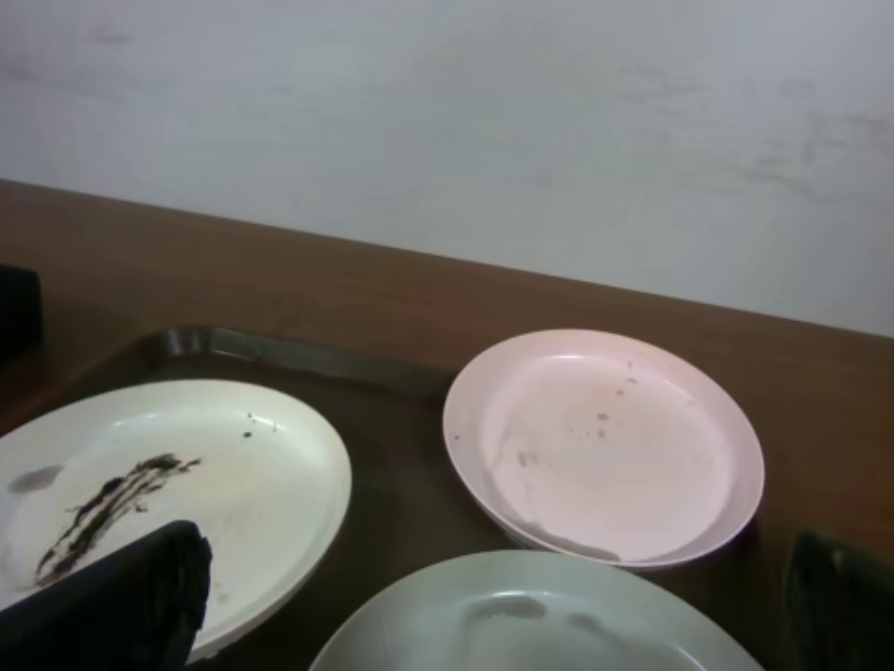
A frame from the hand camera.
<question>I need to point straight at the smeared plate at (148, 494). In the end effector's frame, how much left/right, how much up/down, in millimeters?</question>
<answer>left by 181 millimeters and down by 135 millimeters</answer>
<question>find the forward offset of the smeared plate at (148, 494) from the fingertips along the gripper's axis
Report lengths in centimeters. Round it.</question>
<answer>18 centimeters</answer>
